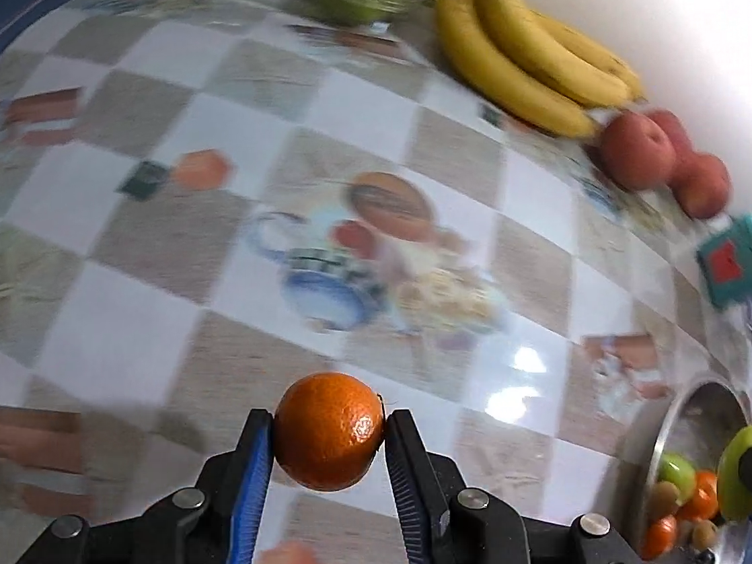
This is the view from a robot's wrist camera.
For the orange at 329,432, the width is 0.03 meters.
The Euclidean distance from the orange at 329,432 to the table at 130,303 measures 0.12 meters.
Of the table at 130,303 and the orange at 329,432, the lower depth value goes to the orange.
